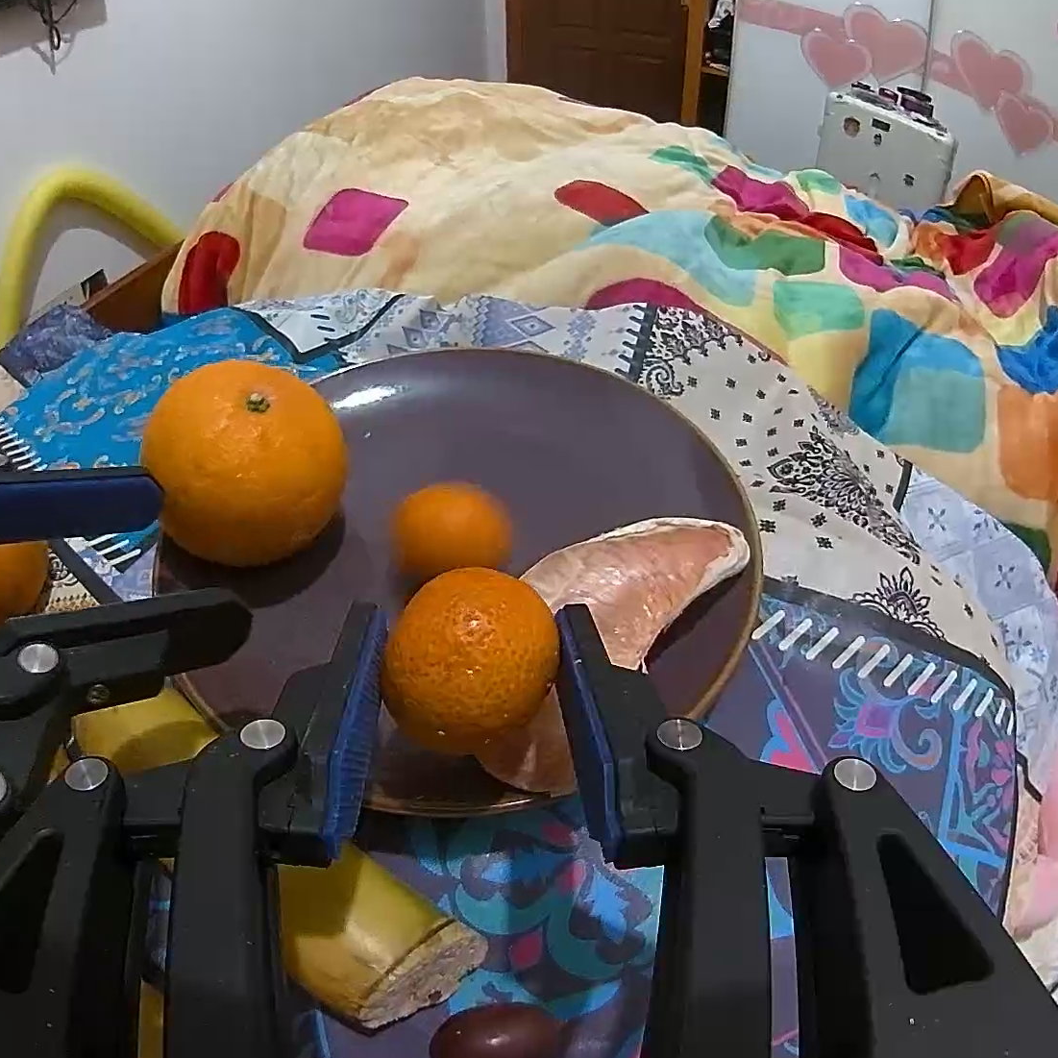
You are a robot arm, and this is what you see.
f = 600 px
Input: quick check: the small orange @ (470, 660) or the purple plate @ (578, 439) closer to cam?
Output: the small orange
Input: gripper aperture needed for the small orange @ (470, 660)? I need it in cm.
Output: roughly 3 cm
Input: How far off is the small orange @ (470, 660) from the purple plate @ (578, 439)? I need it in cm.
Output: roughly 14 cm
